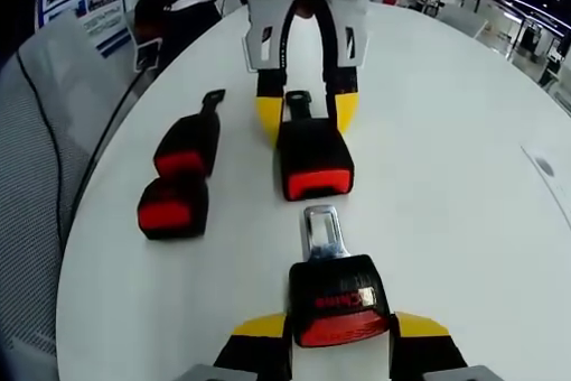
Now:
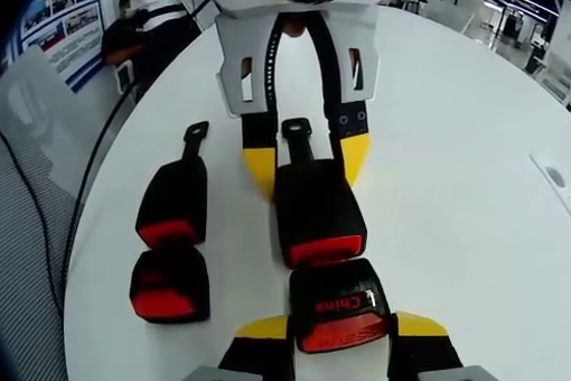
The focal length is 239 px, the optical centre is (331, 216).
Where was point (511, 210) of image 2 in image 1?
[495, 186]
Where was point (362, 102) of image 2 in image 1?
[353, 68]
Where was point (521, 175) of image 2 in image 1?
[510, 160]
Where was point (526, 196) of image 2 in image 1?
[513, 179]
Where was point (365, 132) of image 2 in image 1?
[355, 91]
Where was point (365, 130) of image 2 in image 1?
[355, 90]
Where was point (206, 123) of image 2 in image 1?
[223, 91]
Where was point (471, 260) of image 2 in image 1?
[449, 218]
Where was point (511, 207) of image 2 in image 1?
[495, 184]
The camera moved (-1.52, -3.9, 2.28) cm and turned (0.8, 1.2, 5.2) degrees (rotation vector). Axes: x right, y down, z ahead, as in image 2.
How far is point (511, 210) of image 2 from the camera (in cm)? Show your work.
Match in image 1: (495, 186)
Lens distortion: too large to triangulate
Estimated depth ≈ 19.5 cm
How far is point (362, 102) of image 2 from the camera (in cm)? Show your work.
Match in image 1: (353, 68)
Lens distortion: too large to triangulate
Estimated depth ≈ 14.2 cm
